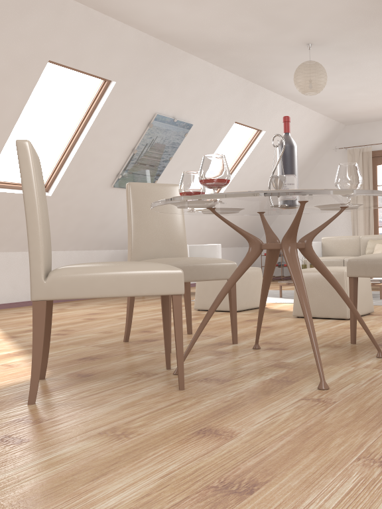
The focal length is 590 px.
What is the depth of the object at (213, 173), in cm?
248.3
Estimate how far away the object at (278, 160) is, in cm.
277.6
